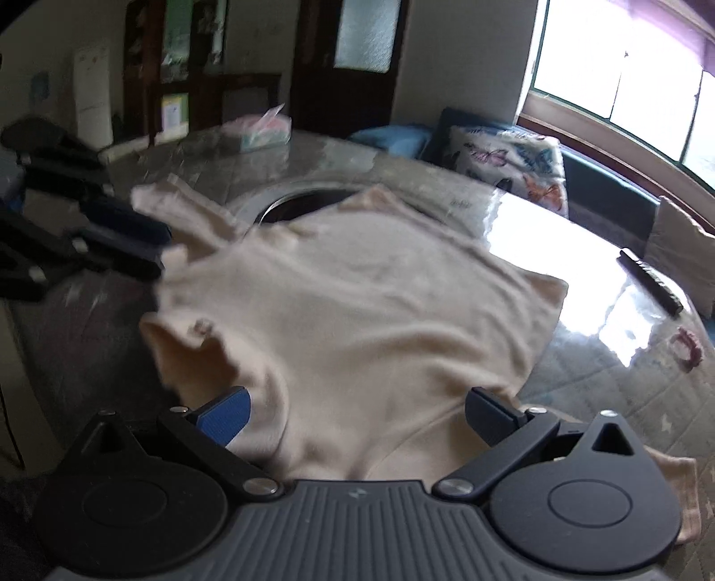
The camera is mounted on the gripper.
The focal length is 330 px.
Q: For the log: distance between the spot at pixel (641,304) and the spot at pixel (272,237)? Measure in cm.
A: 50.3 centimetres
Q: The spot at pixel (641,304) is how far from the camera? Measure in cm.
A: 35.3 centimetres
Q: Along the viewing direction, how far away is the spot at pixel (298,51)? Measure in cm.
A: 186.5 centimetres
